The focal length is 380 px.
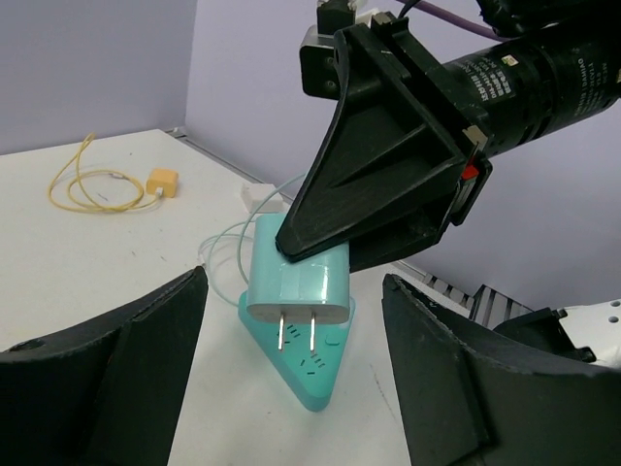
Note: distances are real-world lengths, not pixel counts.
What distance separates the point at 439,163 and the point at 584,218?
0.517 m

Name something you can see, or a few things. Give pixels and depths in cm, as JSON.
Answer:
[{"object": "green plug", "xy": [297, 276], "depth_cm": 15.1}]

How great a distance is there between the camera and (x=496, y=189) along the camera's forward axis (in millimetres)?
585

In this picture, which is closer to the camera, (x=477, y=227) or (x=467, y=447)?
(x=467, y=447)

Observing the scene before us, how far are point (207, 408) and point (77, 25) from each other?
0.590 meters

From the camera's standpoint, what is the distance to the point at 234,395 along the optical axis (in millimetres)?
366

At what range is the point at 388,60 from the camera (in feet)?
0.573

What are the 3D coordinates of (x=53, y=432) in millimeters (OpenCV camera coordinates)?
(-43, 34, 64)

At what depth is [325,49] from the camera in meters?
0.238

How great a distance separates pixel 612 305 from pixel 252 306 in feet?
1.083

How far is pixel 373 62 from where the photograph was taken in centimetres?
17.3

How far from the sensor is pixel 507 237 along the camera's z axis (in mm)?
603

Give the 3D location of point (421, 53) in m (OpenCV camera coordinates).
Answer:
(0.053, -0.085, 0.177)

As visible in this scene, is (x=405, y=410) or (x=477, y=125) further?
(x=477, y=125)

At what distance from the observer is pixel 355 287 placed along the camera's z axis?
1.814 feet

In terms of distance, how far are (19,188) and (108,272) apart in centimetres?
20.8

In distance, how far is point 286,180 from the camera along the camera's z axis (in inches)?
30.63

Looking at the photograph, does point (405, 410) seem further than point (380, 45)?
No
